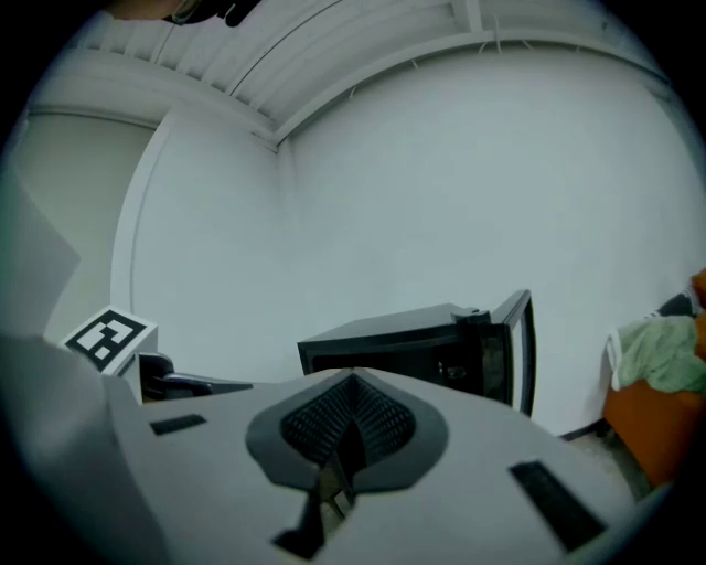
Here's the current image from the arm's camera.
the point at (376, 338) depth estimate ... 29.1 cm
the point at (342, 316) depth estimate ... 96.2 cm
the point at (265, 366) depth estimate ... 82.9 cm
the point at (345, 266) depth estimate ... 95.7 cm
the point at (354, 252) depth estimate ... 93.5 cm
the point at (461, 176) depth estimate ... 67.2 cm
